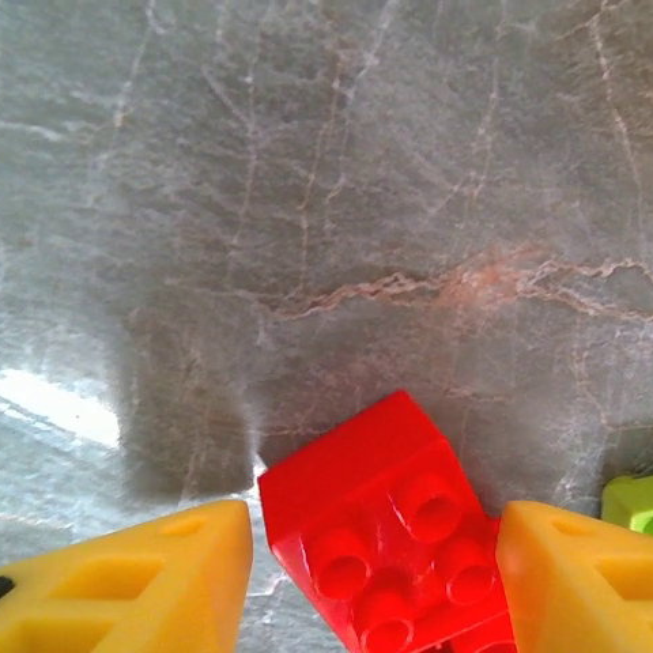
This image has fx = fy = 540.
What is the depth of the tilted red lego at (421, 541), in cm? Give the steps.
Physical span ≈ 3.2 cm
Opposite edges: (315, 608), (480, 505)
Span in pixels = √((480 − 315)² + (608 − 505)²) = 195 px
Distance from the camera = focal length × physical span ÷ span in pixels = 540 × 3.2 ÷ 195 = 8.9 cm
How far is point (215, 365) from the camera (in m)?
0.092
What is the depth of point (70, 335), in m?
0.085
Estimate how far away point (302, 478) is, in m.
0.092
